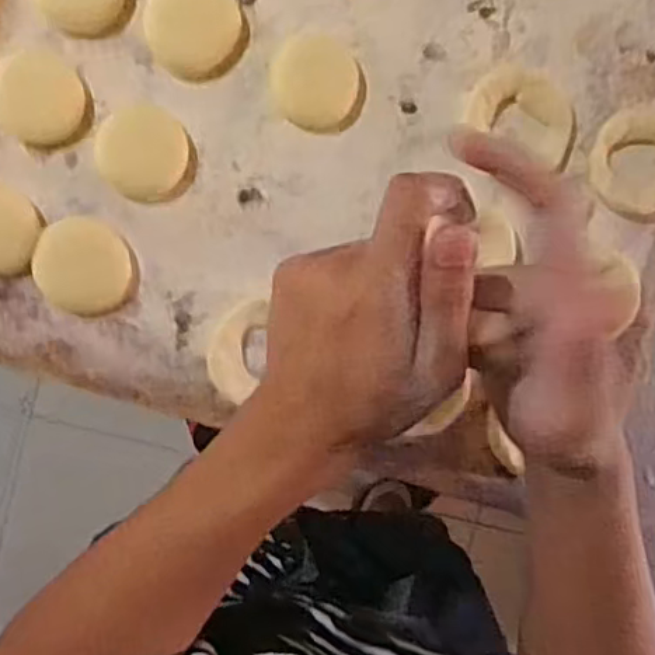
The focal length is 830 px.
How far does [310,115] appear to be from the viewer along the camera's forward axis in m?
0.48

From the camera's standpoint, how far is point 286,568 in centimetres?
55.8

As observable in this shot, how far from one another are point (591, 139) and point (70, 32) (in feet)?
0.99

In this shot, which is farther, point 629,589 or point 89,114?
point 89,114

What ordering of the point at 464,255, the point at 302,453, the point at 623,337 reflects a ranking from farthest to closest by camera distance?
1. the point at 623,337
2. the point at 302,453
3. the point at 464,255

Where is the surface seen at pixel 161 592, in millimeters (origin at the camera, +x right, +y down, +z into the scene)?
(-79, 126, 386)

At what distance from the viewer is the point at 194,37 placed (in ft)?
1.54

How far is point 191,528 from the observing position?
1.250 ft

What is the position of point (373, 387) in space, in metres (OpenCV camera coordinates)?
(0.019, 0.025, 0.343)

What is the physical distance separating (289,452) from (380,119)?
0.711ft

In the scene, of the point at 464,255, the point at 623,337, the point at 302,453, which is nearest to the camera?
the point at 464,255

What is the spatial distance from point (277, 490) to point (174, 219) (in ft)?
0.60

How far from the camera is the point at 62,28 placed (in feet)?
1.50

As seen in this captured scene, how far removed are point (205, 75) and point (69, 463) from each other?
80.2cm

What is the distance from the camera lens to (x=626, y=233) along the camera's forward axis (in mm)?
502

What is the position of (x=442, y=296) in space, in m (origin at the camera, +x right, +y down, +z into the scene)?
(0.044, -0.012, 0.323)

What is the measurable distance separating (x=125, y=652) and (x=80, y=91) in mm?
300

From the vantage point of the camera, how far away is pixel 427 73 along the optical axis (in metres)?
0.49

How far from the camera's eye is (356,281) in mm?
331

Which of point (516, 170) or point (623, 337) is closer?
point (516, 170)

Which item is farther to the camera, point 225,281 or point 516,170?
point 225,281

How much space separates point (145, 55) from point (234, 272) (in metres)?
0.13

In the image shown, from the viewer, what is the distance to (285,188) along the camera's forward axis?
0.48 meters
